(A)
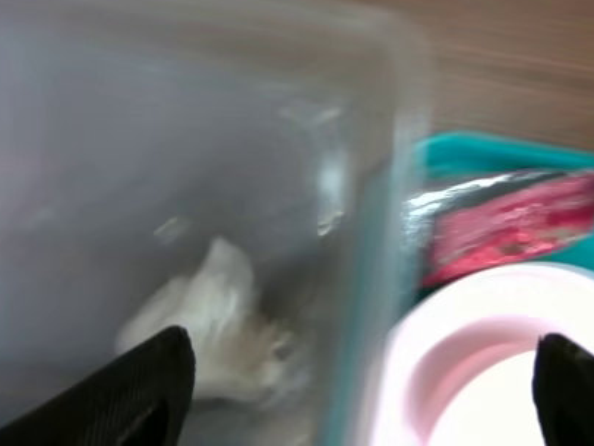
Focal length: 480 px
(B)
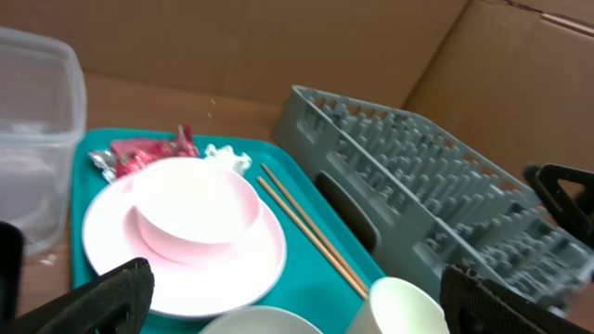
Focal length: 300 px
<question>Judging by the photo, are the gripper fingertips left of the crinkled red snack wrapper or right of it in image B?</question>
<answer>Right.</answer>
